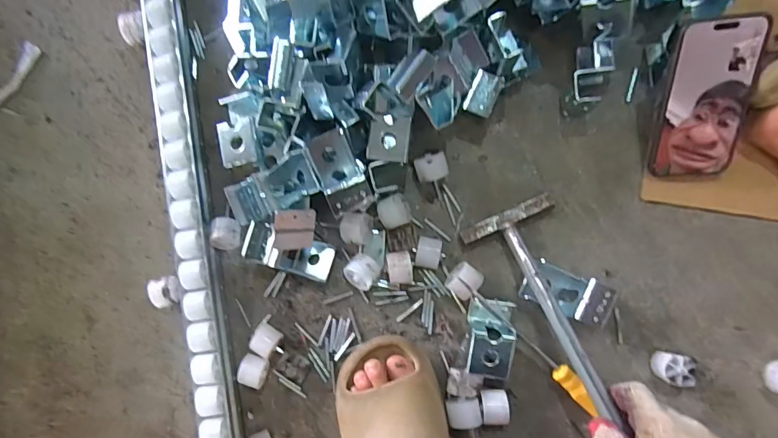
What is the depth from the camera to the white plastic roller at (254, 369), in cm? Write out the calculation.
Edge pixels: (258, 355), (246, 387)
Real size parallel to the image plane ≈ 3.9 cm
Apparent size = √((258 - 246)² + (387 - 355)²) = 34 px
Focal length ≈ 450 px
Depth = focal length · real size / apparent size = 450 · 3.9 / 34 = 51.6 cm
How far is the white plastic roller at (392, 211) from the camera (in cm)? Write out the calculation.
Edge pixels: (388, 195), (399, 227)
Real size parallel to the image plane ≈ 3.8 cm
Apparent size = √((399 - 388)² + (227 - 195)²) = 34 px
Depth = focal length · real size / apparent size = 450 · 3.8 / 34 = 50.3 cm
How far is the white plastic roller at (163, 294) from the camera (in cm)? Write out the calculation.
Edge pixels: (146, 292), (181, 292)
Real size parallel to the image plane ≈ 4.2 cm
Apparent size = 181 - 146 = 35 px
Depth = focal length · real size / apparent size = 450 · 4.2 / 35 = 54.0 cm
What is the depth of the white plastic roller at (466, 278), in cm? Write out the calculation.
Edge pixels: (474, 268), (453, 295)
Real size parallel to the image plane ≈ 3.8 cm
Apparent size = √((474 - 453)² + (295 - 268)²) = 34 px
Depth = focal length · real size / apparent size = 450 · 3.8 / 34 = 50.3 cm
